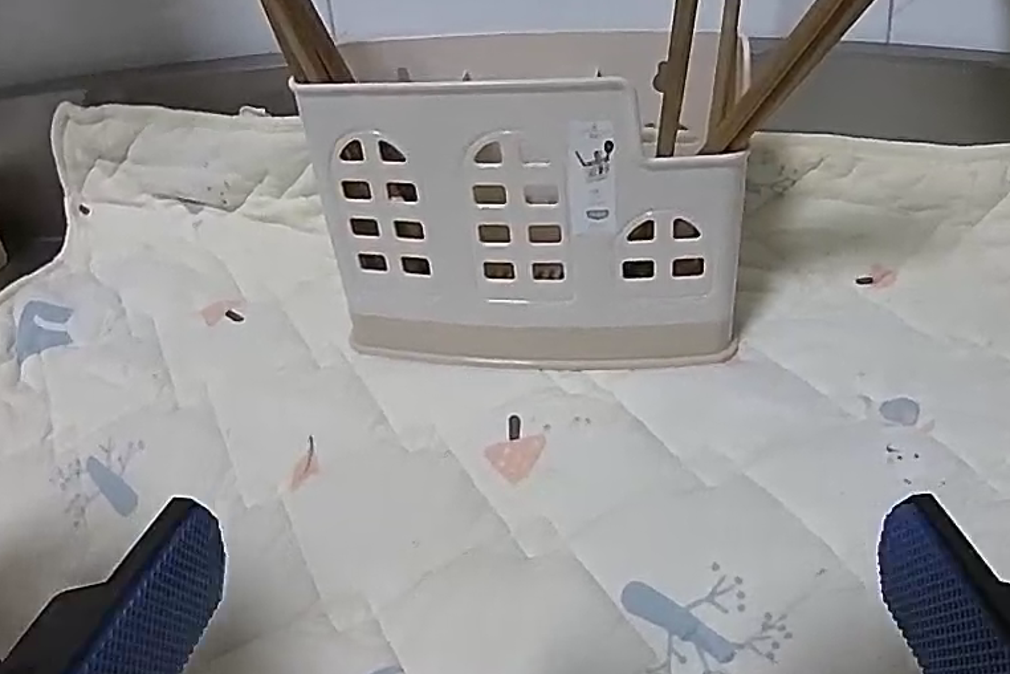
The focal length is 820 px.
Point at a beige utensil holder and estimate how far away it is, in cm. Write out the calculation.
Pixel: (499, 215)
Endpoints: (324, 204), (743, 197)
Apparent span = √((743 − 324)² + (204 − 197)²) = 419 px
Physical span ≈ 18.5 cm
Depth = focal length × physical span ÷ apparent span = 820 × 18.5 ÷ 419 = 36.2 cm
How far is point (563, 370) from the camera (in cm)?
38.2
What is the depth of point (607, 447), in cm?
33.6
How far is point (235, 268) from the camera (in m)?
0.470
